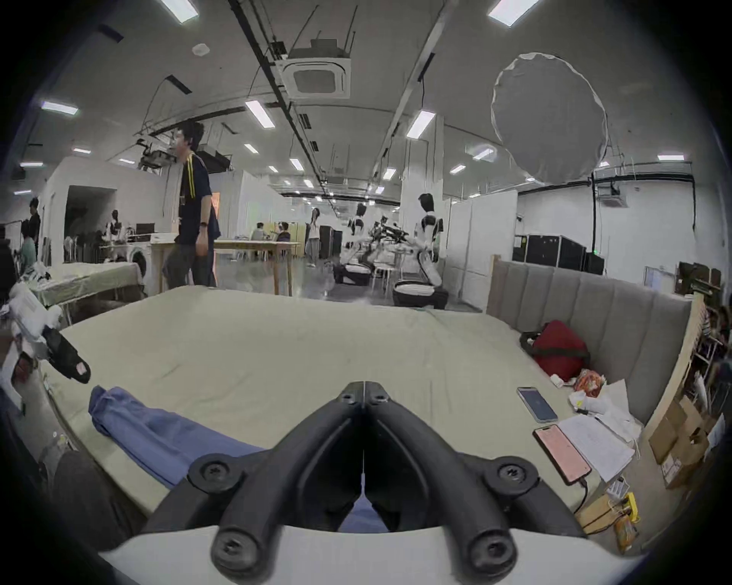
Give me the depth of the point at (446, 208). In metres, please. Just the number.
=> 4.14
Give me the depth of the point at (254, 235). In metres, please. Just the number.
=> 6.12
Give me the depth of the point at (416, 173). In metres, please. Just the number.
=> 5.59
Give me the depth of the point at (370, 341). In metres, please. Just the number.
=> 0.74
Give me the depth of the point at (261, 392). In metres, please. Just the number.
=> 0.40
Give me the depth of the point at (485, 207). In metres, please. Just the number.
=> 2.81
